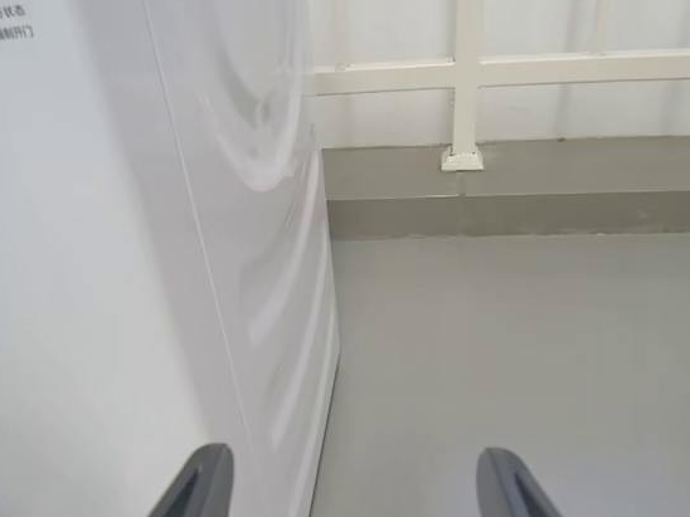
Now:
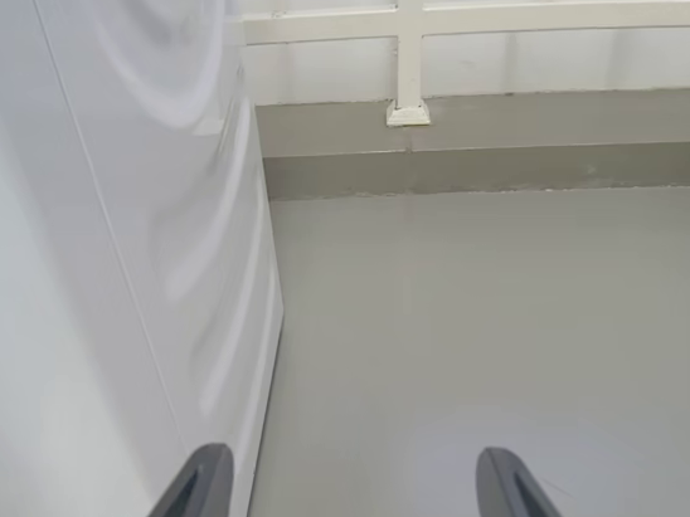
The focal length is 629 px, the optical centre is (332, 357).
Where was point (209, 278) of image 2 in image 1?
[282, 320]
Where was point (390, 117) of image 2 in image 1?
[445, 163]
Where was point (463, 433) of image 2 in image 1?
hidden
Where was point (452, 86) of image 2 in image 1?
[505, 131]
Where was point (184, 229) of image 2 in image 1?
[264, 277]
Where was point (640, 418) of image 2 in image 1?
[689, 462]
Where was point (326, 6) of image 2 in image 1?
[386, 59]
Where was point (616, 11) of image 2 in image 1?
[668, 64]
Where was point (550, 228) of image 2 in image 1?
[601, 272]
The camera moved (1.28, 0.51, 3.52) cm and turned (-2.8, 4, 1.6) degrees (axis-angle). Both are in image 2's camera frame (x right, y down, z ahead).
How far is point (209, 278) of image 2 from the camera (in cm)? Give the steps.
In image 1: (282, 320)
Lens distortion: small
Without the rotation = (282, 320) rotated by (2.8, -4, -1.6) degrees = (236, 291)
Parallax in x = 236 - 209 = 27 px
Pixels from centre = 236 - 332 = -96 px
Depth = (focal length · move right - pixels from centre · move ahead) / parallax = (629 · 1.28 - (-96) · 3.52) / 27 = (805.12 - (-337.92)) / 27 = 1143.04 / 27 = 42.3 cm
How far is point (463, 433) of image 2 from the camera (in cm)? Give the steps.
In image 1: hidden, so can't triangulate
Depth ≈ 60.0 cm
